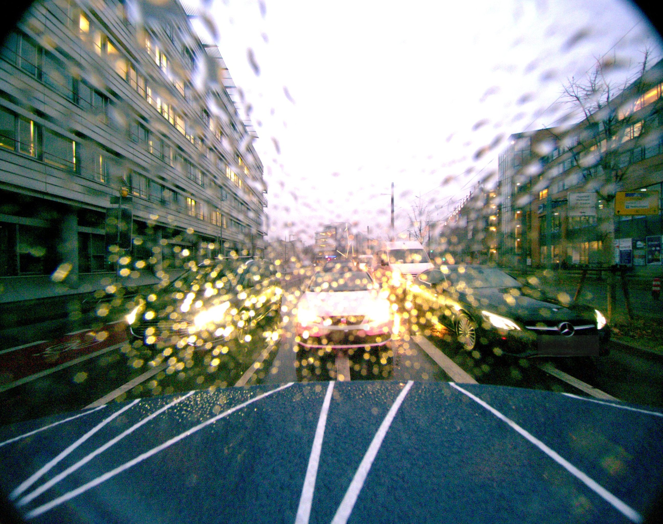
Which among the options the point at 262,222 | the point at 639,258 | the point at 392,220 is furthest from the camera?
the point at 262,222

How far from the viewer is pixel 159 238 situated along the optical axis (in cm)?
1695

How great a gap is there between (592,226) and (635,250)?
24.2m

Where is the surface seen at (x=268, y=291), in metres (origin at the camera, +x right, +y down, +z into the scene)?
(-1.72, 0.71, 6.27)

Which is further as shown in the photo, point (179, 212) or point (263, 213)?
point (263, 213)

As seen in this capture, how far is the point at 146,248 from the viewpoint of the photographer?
668 inches

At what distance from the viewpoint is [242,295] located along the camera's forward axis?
4.91 meters

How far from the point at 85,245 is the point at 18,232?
2.93 meters

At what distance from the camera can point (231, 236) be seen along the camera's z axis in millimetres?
29618

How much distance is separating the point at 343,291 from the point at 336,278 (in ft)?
4.57

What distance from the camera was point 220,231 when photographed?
2645 cm

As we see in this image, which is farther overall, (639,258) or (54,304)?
(639,258)

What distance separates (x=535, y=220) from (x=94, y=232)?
220 feet

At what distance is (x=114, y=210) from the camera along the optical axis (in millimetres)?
10816

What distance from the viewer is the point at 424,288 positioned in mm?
5694

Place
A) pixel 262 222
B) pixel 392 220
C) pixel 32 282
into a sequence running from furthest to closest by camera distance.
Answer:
pixel 262 222, pixel 392 220, pixel 32 282

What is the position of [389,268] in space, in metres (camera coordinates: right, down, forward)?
(2.48, 0.17, 10.19)

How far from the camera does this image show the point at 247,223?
120 ft

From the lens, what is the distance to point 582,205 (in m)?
20.3

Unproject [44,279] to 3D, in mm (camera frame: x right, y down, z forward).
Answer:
(-12853, 666, 10367)

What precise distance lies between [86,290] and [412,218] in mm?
19488

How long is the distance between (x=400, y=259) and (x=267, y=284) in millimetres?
7295

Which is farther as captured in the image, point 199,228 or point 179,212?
point 199,228
